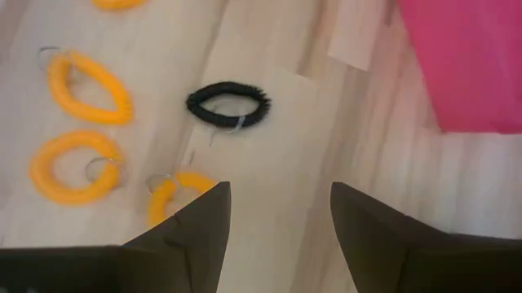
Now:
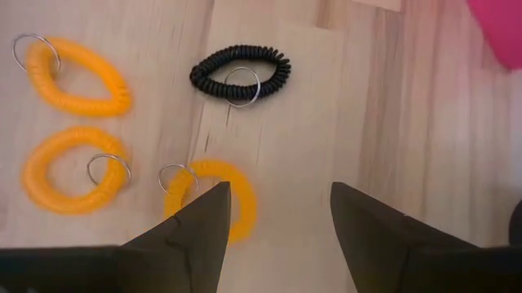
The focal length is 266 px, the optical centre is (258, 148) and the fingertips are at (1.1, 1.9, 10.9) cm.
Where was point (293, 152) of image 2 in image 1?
[263, 175]
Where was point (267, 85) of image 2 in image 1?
[251, 117]
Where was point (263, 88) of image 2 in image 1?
[246, 119]
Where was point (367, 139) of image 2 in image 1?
[325, 171]
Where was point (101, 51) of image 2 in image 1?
[112, 69]
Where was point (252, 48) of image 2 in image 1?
[240, 86]
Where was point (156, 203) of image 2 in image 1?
[141, 204]
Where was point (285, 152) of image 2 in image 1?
[257, 174]
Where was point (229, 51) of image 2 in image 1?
[221, 85]
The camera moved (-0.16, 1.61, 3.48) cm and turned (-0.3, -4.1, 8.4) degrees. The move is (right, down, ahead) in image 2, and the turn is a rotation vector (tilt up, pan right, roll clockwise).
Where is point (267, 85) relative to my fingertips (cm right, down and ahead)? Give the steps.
Match in image 1: (251, 117)
Lens distortion: small
With the camera's turn undone = (251, 117) rotated by (0.3, 4.1, -8.4) degrees = (265, 116)
Parallax in y = 116 − 85 = 31 px
Pixels from centre = 116 − 148 = -32 px
Depth = (focal length × move down − pixels from centre × move ahead) ÷ parallax = (266 × 1.61 − (-32) × 3.48) ÷ 31 = (428.26 − (-111.36)) ÷ 31 = 539.62 ÷ 31 = 17.4 cm
Right of the camera = (x − centre x) × depth ÷ focal length = (267 − 258) × 17.4 ÷ 266 = 0.6 cm
Down from the camera = (y − centre y) × depth ÷ focal length = (85 − 148) × 17.4 ÷ 266 = -4.1 cm
Offset = (right, down, depth) − fingertips = (0.6, -4.1, 17.4) − (1.1, 1.9, 10.9) = (-0.5, -6.0, 6.5) cm
Between the fingers? no
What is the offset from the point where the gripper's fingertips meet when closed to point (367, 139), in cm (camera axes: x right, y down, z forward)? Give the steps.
Match in image 1: (325, 171)
Lens distortion: small
With the camera's turn undone = (325, 171) rotated by (0.3, 4.1, -8.4) degrees = (348, 158)
Parallax in x = 348 − 367 = -19 px
Pixels from centre = 348 − 258 = 90 px
Depth = (focal length × move right − pixels from centre × move ahead) ÷ parallax = (266 × (-0.16) − 90 × 3.48) ÷ (-19) = (-42.56 − 313.2) ÷ (-19) = -355.76 ÷ (-19) = 18.7 cm
Right of the camera = (x − centre x) × depth ÷ focal length = (367 − 258) × 18.7 ÷ 266 = 7.7 cm
Down from the camera = (y − centre y) × depth ÷ focal length = (139 − 148) × 18.7 ÷ 266 = -0.6 cm
Offset = (right, down, depth) − fingertips = (7.7, -0.6, 18.7) − (1.1, 1.9, 10.9) = (6.6, -2.5, 7.8) cm
Between the fingers? no
